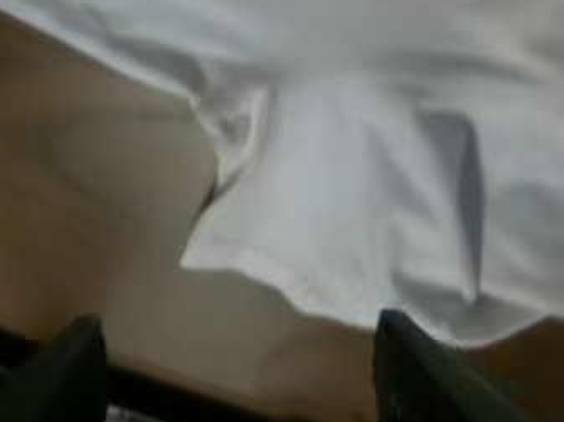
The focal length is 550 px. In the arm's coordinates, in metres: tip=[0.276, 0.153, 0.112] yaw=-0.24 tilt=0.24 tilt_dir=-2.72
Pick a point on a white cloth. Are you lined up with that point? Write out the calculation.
White cloth: at (460, 34)
Where the gripper would land: (301, 71)
Offset right in the image ~ 0.051 m
Offset up in the image ~ 0.018 m
Image right, in the arm's axes = (cos(yaw), sin(yaw)) = (cos(-0.24), sin(-0.24)) = (0.971, -0.238)
Image up, in the arm's axes = (-sin(yaw), cos(yaw)) = (0.238, 0.971)
Move = offset right * image right + offset up * image up = 0.051 * (0.971, -0.238) + 0.018 * (0.238, 0.971) = (0.054, 0.005) m
New position = tip + move = (0.276, 0.153) + (0.054, 0.005) = (0.330, 0.158) m
Length of the move = sqrt(0.054**2 + 0.005**2) = 0.054 m
Lined up (within 0.02 m)? 0.054 >= 0.02, so no
